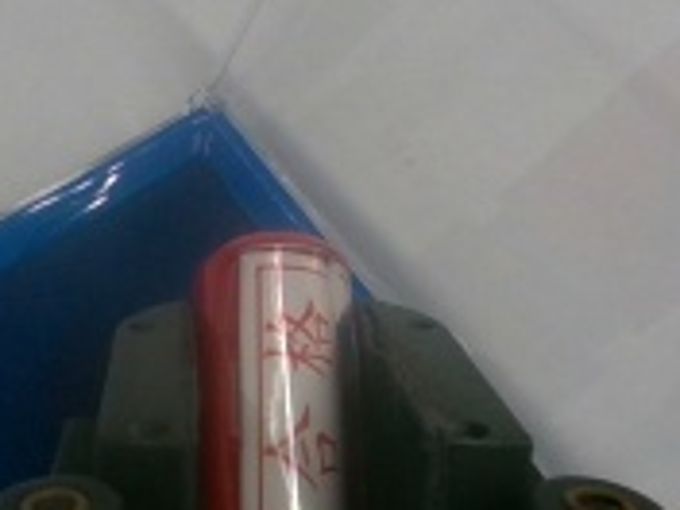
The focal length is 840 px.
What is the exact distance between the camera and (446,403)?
8.2 cm

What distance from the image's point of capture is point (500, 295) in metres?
0.176

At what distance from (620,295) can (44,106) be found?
126mm

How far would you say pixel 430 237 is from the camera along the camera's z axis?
0.179 metres

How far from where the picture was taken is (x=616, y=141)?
20.0 cm

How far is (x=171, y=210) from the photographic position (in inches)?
6.00

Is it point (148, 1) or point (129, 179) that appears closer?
point (129, 179)

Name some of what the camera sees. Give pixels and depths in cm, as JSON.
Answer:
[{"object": "red stamp", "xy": [272, 419], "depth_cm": 8.9}, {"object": "blue ink pad tray", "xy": [21, 318], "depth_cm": 13.7}]

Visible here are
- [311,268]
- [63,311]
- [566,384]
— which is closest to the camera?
[311,268]

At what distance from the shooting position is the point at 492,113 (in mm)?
196

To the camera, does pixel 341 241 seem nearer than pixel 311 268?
No

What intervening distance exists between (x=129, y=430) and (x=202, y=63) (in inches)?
5.00

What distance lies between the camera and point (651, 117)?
20.5 cm

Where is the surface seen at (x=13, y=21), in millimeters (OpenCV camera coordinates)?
(-73, -52, 182)

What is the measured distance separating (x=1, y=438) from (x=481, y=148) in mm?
118

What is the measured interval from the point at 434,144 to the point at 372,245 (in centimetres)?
2.9

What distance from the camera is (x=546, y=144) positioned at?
19.5 cm

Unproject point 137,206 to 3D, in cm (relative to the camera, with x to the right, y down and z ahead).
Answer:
(-3.7, -0.9, 15.1)
